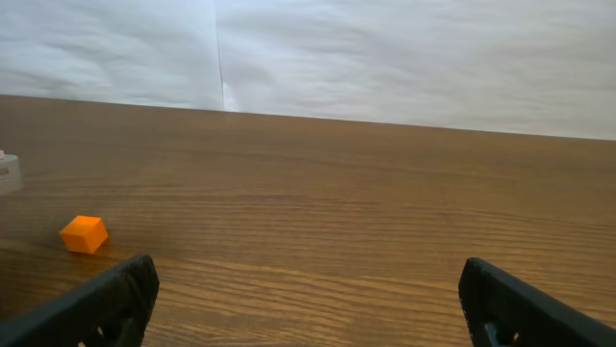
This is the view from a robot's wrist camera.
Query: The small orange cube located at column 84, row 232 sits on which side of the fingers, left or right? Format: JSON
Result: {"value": "left"}
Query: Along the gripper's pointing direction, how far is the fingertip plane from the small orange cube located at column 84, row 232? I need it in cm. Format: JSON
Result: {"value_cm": 17.2}
